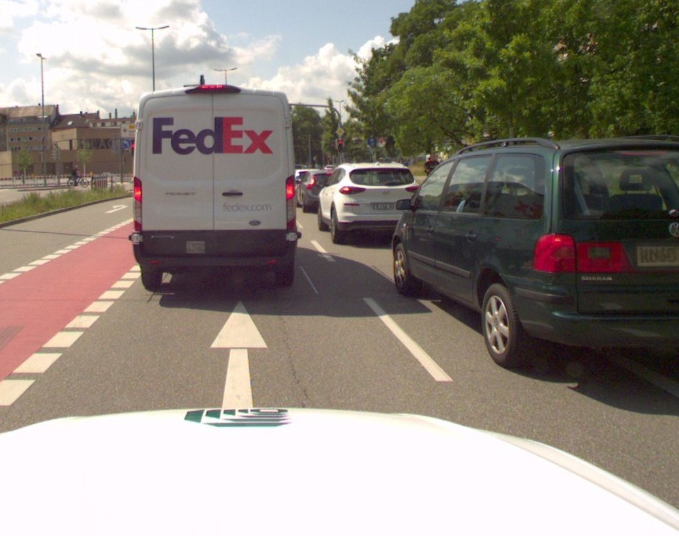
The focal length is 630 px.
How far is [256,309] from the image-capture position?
23.6 feet

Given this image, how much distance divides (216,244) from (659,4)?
21.6 meters

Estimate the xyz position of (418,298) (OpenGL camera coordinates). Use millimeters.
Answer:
(823, -322, -7697)

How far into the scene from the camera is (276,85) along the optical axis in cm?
716

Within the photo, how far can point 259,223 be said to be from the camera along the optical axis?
24.0 ft

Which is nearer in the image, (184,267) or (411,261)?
(411,261)

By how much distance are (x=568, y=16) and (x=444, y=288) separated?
62.2ft

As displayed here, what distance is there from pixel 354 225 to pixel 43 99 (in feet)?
172

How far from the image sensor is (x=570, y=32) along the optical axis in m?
26.2

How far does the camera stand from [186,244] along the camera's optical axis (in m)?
7.20

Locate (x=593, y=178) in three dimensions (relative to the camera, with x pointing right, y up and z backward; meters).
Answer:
(2.42, 0.91, -6.74)

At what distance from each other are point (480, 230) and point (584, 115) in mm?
21466

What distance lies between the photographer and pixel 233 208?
23.8 feet

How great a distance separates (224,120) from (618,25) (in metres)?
18.7

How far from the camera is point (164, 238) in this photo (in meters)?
7.28

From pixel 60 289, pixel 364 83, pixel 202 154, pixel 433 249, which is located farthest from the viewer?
pixel 364 83

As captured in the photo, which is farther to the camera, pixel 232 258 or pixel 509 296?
pixel 232 258

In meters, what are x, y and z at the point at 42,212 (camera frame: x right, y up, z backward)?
(-9.95, 1.71, -19.72)

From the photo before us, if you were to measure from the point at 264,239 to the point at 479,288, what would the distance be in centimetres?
266

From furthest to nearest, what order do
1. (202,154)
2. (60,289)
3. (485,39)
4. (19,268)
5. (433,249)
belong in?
(485,39), (19,268), (60,289), (202,154), (433,249)

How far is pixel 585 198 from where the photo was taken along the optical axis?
5.27 m

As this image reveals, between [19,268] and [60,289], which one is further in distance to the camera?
[19,268]

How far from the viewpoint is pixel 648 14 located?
23.2 m
